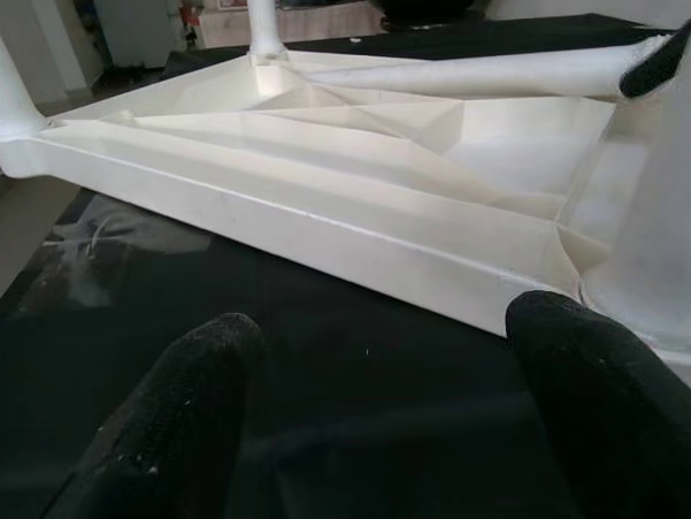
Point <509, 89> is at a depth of 38 centimetres.
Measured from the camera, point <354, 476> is 17 centimetres away.
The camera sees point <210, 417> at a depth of 7 centimetres.
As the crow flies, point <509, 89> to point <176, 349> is 38 centimetres.
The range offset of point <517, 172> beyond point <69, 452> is 15 centimetres.
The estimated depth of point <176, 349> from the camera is 8 centimetres.
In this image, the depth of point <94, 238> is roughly 30 centimetres.
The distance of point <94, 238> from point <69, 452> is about 16 centimetres.
